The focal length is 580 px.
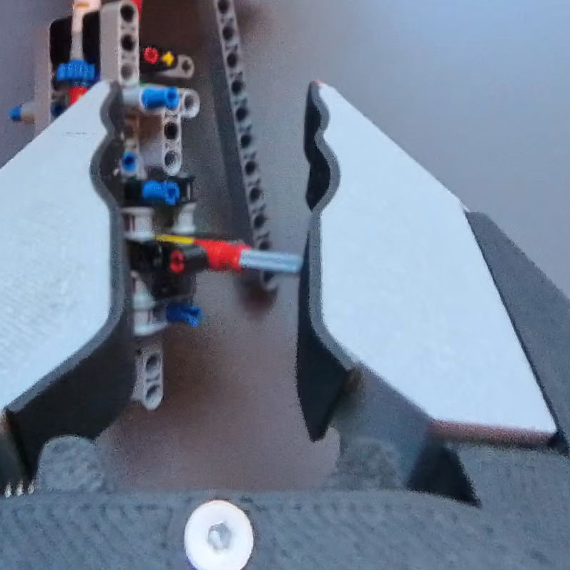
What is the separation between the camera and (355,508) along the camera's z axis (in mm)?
60

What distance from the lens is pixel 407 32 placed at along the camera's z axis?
0.162 m

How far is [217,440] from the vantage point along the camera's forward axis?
0.190 metres

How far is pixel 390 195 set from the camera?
0.323 feet

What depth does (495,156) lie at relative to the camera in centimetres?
15.5
